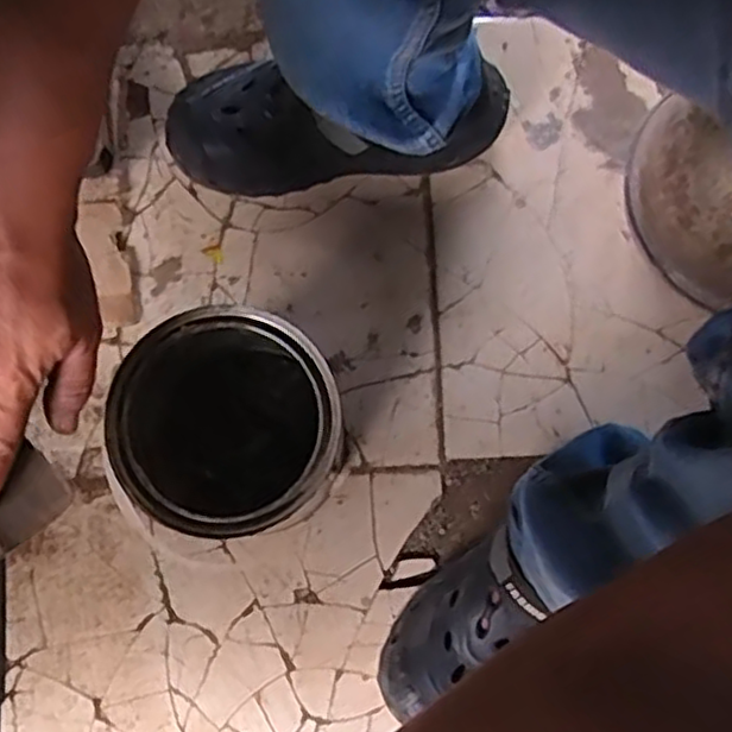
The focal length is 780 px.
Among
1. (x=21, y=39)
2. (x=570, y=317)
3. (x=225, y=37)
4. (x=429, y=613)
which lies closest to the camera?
(x=21, y=39)

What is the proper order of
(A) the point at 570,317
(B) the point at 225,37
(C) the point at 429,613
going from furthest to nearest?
(B) the point at 225,37 > (A) the point at 570,317 > (C) the point at 429,613

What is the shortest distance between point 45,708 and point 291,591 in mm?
216

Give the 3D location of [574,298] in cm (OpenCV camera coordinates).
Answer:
(17.8, -5.7, 67.3)

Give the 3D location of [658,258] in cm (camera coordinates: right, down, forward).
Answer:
(25.4, -9.3, 68.4)

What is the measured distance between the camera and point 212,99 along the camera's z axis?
0.664 meters

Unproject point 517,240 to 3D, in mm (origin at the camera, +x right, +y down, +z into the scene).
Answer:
(131, -108, 683)

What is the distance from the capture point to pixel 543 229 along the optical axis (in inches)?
26.97

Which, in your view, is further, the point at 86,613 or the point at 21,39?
the point at 86,613

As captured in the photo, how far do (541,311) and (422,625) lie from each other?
279 mm

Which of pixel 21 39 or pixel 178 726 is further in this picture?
pixel 178 726

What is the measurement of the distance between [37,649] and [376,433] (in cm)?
32.6

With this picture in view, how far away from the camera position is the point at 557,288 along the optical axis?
2.211 ft

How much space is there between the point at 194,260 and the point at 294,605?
30.8 centimetres

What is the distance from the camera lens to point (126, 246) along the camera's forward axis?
0.693 m

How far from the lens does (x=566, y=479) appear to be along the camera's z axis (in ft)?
1.636

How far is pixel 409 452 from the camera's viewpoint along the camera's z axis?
65.7 centimetres

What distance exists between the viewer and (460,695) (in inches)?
8.80

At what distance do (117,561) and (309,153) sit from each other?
14.82 inches

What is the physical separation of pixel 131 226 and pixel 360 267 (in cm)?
20.7

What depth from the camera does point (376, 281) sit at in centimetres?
68.5

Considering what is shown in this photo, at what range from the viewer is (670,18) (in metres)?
0.425

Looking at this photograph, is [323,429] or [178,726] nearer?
[323,429]
